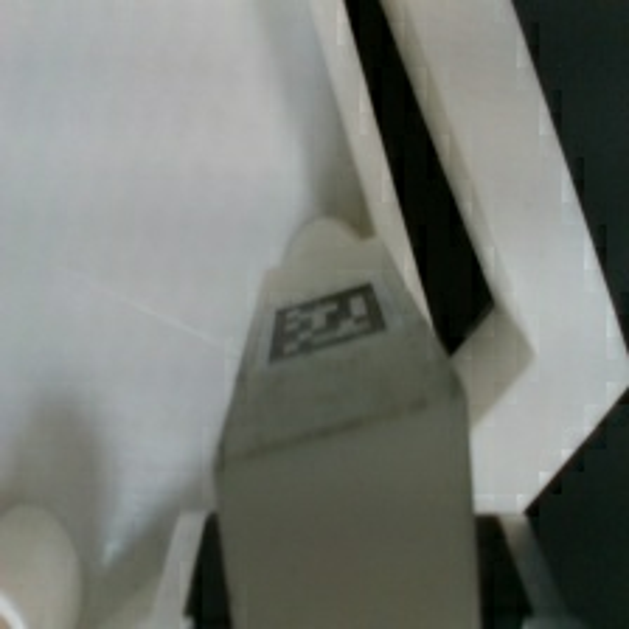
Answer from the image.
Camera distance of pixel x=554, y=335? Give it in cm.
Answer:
11.2 cm
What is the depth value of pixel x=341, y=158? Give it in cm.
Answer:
12.8 cm
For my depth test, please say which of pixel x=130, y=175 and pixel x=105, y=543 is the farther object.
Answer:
pixel x=105, y=543
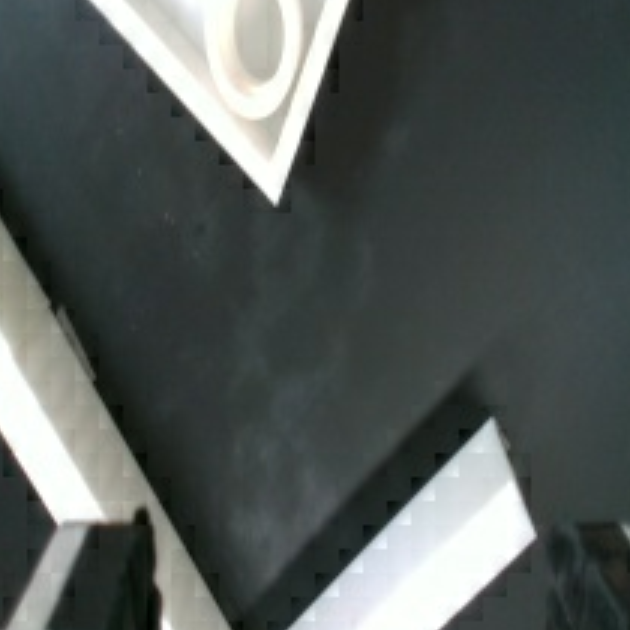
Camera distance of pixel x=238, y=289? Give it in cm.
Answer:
21.6 cm
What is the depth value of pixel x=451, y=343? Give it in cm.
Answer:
21.7 cm
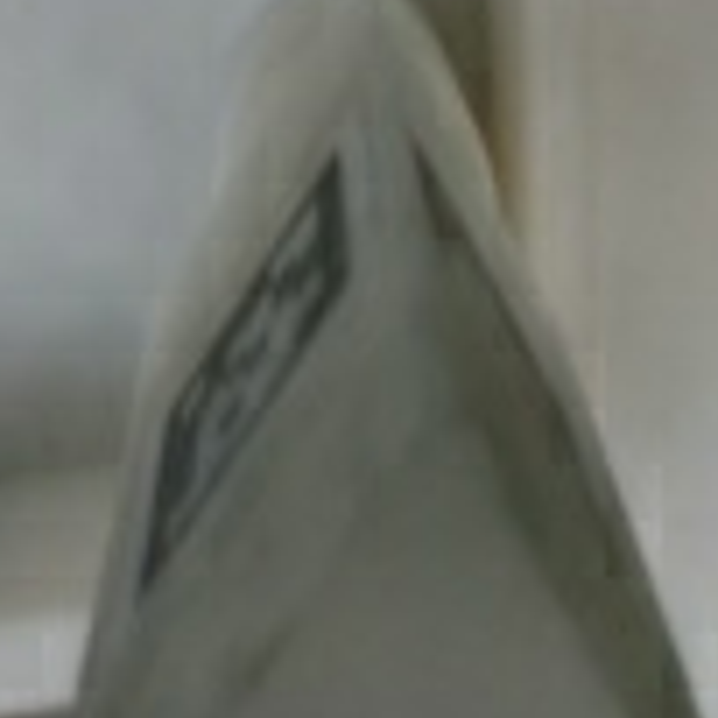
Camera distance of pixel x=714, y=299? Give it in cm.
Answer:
11.8 cm
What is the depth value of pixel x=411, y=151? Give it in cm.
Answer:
8.0 cm
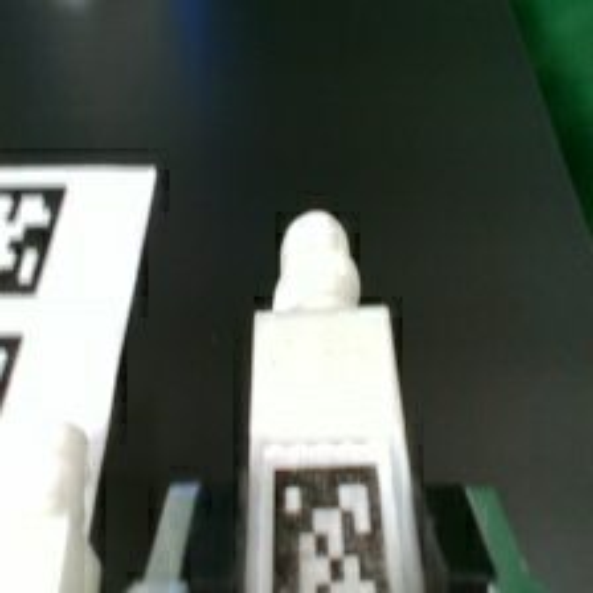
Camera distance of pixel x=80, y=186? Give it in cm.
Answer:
24.8 cm
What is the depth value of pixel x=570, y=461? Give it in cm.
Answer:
18.3 cm
